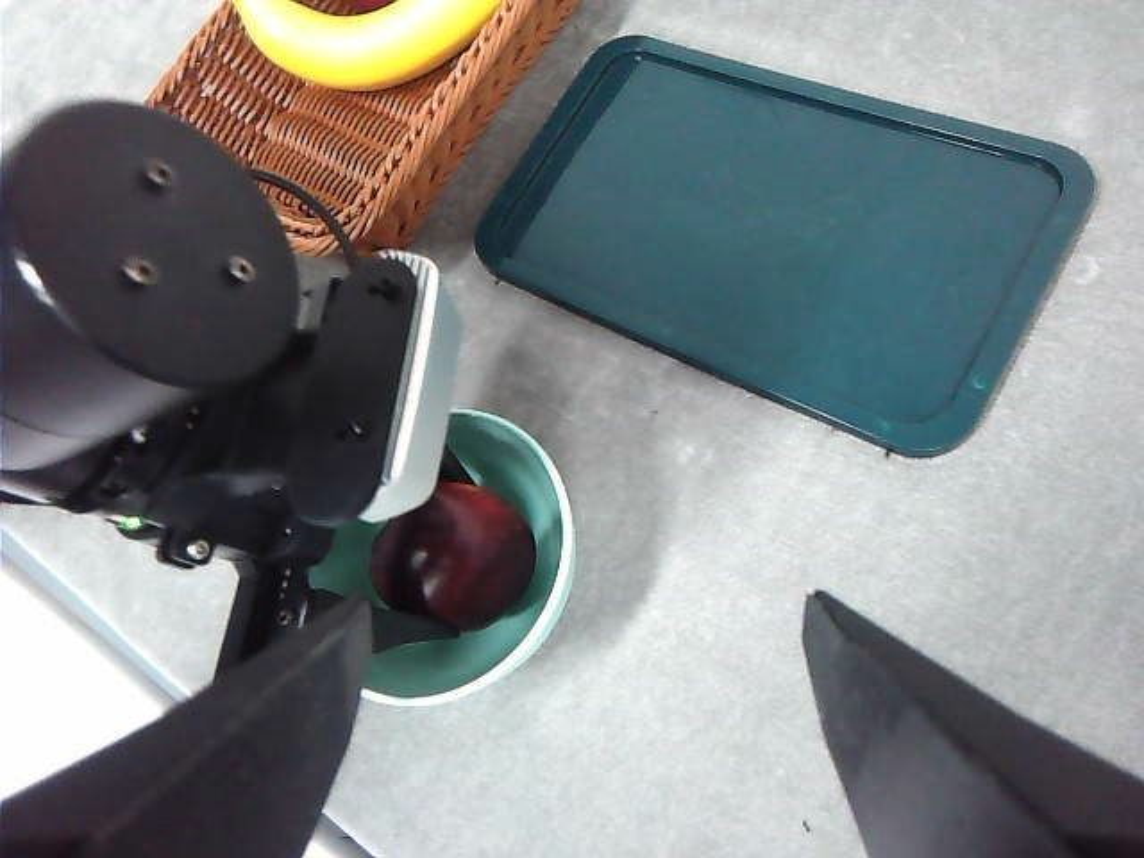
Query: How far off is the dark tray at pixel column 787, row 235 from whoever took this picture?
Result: About 15.3 in.
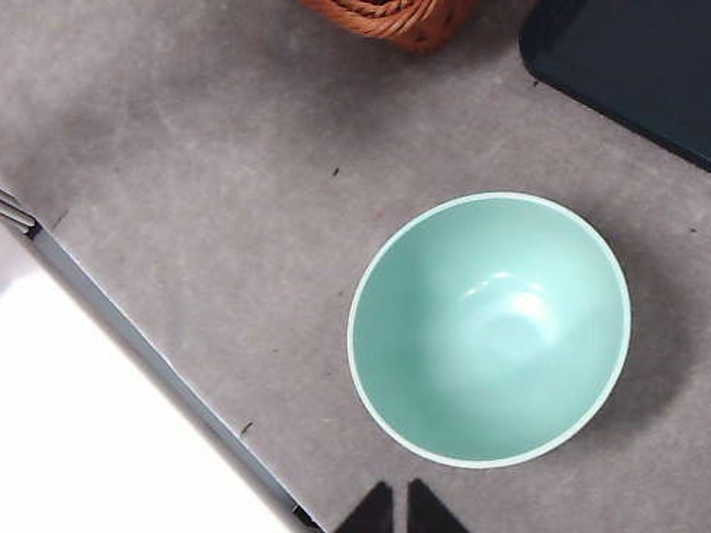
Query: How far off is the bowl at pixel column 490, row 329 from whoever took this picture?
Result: About 12.8 in.
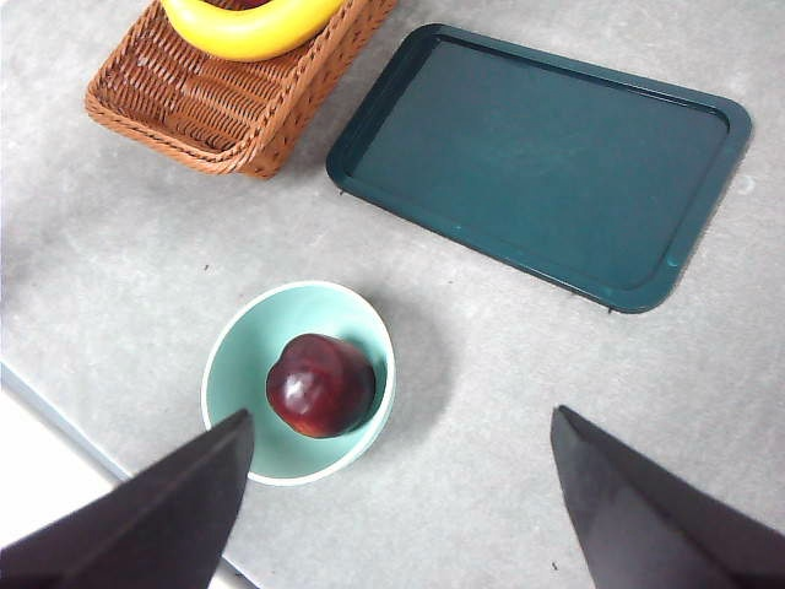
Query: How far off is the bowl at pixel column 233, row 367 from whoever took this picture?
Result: About 13.5 in.
